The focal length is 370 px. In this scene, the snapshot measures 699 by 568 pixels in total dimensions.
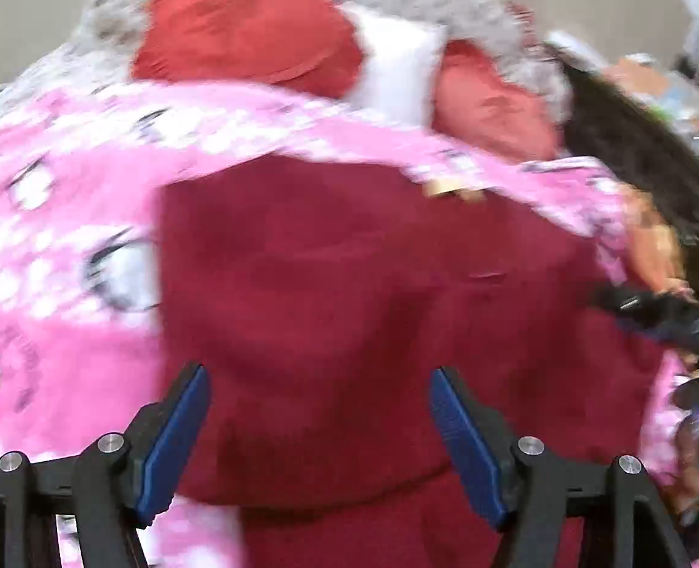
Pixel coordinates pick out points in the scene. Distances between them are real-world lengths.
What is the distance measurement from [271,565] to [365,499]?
57 mm

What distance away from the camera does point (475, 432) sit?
85 mm

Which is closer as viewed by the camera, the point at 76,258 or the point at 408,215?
the point at 76,258

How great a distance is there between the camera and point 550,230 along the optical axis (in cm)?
32.6

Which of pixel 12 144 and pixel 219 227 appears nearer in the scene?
pixel 219 227

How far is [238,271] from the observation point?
0.20 metres

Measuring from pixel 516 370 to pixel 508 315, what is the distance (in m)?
0.04

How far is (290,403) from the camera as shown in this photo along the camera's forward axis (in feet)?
0.56

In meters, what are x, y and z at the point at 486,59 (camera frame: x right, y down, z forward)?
(0.373, -0.586, 0.811)

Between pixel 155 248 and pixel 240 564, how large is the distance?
0.18 metres

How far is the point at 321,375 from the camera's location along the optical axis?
179mm

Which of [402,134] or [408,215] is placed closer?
[408,215]

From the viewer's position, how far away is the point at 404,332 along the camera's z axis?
21.5cm

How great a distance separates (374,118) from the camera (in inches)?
16.06

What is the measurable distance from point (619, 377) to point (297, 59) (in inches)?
23.87

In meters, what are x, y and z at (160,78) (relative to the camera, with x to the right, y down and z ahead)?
(-0.312, -0.349, 0.503)

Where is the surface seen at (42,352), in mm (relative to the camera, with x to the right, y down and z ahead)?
(-167, 39, 151)

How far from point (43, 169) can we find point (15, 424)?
18.0cm

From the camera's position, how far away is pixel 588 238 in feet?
1.16

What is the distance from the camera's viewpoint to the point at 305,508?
0.15 m

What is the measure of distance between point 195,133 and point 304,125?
11.1 cm

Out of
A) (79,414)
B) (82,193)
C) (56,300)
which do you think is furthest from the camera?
(82,193)

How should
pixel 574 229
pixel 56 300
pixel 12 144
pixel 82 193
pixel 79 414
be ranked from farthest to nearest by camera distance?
pixel 574 229 > pixel 12 144 > pixel 82 193 > pixel 56 300 > pixel 79 414
